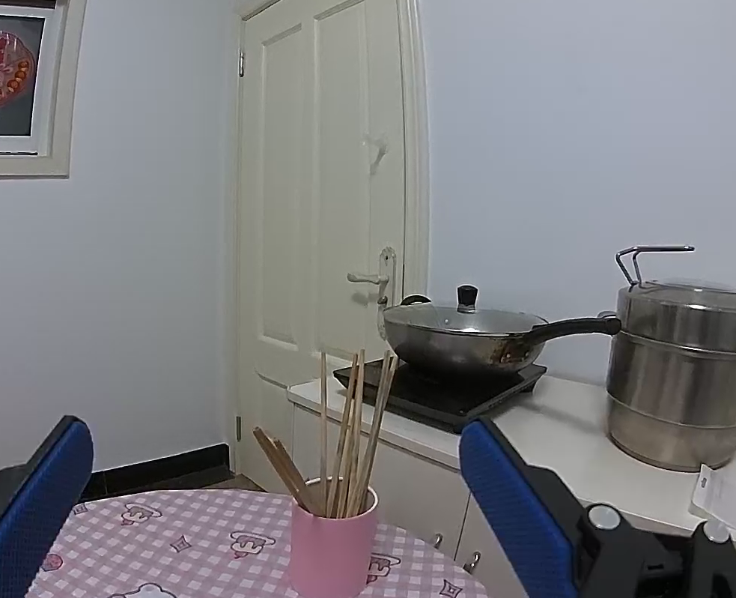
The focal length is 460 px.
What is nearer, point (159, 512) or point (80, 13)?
point (159, 512)

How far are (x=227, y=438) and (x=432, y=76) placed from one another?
1.646 m

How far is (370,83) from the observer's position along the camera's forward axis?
126.6 centimetres

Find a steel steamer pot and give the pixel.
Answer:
(689,377)

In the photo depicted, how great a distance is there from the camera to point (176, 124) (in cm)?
162.2

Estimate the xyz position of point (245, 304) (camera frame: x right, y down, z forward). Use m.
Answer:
(-0.481, 0.023, 1.781)

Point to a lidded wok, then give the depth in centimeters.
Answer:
(465, 336), 71.8 centimeters

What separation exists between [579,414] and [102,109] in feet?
5.712

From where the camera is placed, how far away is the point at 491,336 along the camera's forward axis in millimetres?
714

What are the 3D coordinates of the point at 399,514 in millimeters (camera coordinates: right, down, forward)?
(59, 325, 654)

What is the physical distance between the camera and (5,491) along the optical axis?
0.213ft

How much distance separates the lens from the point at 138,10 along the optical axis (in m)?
1.429

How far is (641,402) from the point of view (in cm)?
55.4

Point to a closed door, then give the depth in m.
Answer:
(323,219), 1.449 m

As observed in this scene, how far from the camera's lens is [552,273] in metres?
0.965

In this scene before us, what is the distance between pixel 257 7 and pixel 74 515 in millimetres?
1856

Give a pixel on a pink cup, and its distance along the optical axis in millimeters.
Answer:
(332,543), 371 millimeters

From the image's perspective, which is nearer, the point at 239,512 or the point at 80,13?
the point at 239,512

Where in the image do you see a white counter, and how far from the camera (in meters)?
(615, 474), 0.521 meters

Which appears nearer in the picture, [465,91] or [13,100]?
[465,91]

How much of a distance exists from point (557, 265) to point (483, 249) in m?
0.193

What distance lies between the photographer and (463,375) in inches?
29.90
